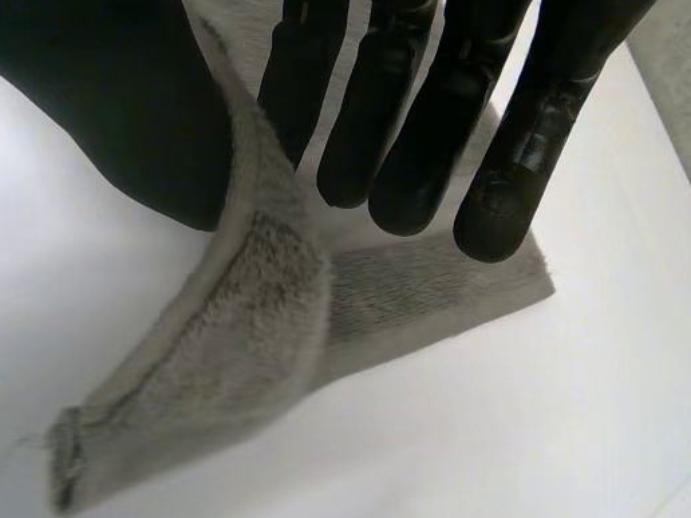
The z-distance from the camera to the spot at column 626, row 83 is 62.7 cm.
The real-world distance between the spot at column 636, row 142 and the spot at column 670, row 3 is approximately 17.3 cm.
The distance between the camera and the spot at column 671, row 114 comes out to 63.5 cm.
